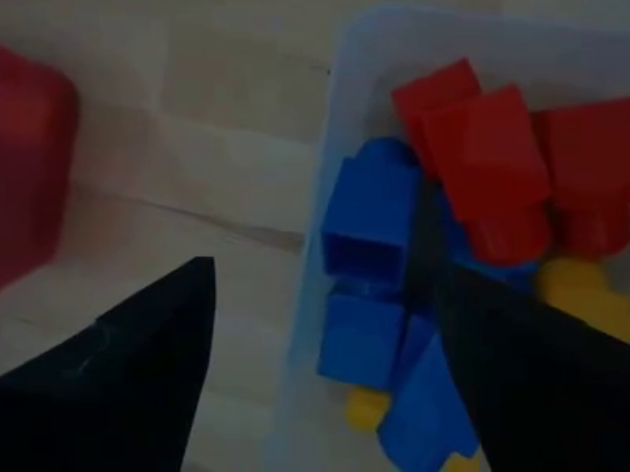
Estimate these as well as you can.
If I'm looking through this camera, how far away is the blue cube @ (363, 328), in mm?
210 millimeters

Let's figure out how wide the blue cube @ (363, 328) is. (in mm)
29 millimeters

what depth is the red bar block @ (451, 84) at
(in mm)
197 millimeters

